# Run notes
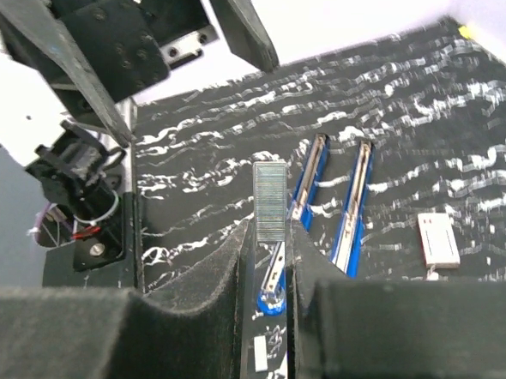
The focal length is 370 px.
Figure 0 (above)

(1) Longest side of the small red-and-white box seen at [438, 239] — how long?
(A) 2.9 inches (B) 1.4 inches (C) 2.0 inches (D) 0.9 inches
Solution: (A)
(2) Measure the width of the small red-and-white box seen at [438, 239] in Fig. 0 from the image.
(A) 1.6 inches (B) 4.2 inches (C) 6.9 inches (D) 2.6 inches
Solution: (A)
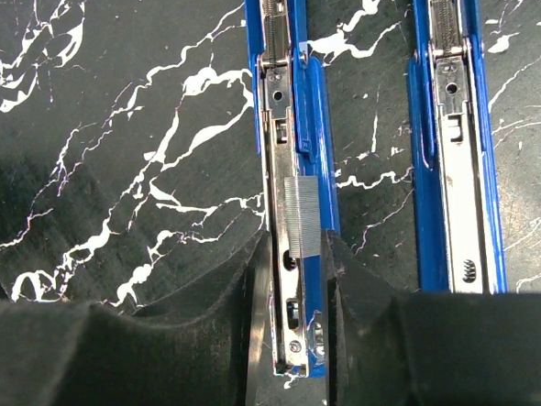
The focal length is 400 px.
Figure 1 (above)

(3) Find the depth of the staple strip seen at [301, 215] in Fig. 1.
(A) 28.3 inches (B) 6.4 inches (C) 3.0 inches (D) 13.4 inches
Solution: (B)
